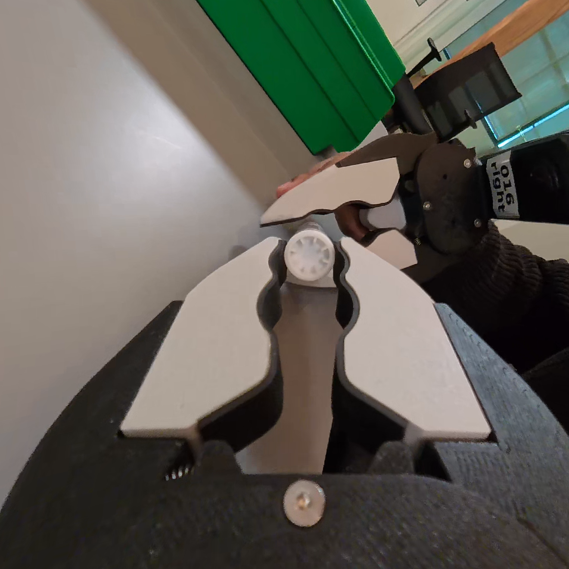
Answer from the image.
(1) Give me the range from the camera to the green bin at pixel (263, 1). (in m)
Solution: 0.292 metres
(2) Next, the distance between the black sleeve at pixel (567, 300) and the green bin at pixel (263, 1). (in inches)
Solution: 15.3 inches
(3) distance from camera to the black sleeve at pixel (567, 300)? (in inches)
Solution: 12.1 inches
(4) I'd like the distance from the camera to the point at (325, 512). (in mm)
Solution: 51 millimetres
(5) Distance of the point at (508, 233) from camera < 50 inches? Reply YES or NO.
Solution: NO
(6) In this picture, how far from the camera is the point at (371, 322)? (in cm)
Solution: 8.7 centimetres
